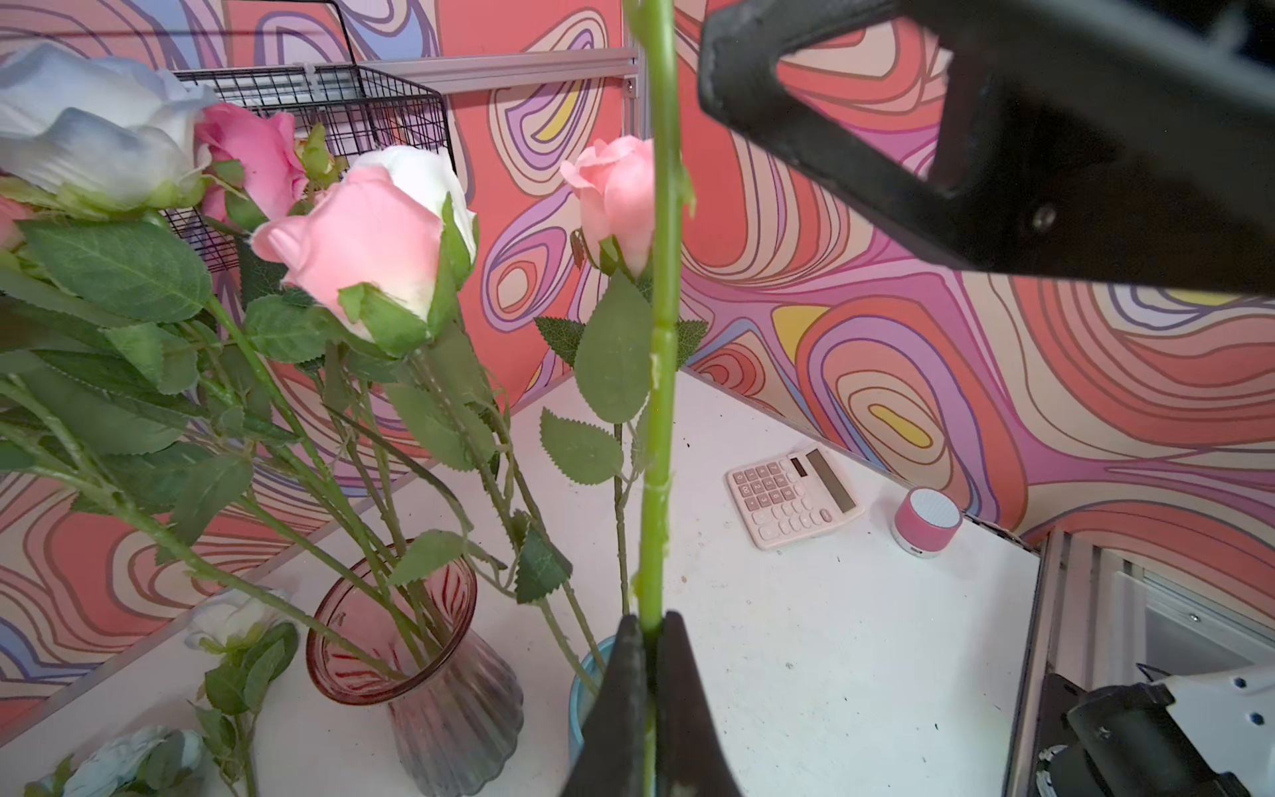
- more distant: the leaf @ (126,264) or the pink calculator: The pink calculator.
- width across the pink calculator: 0.15 m.
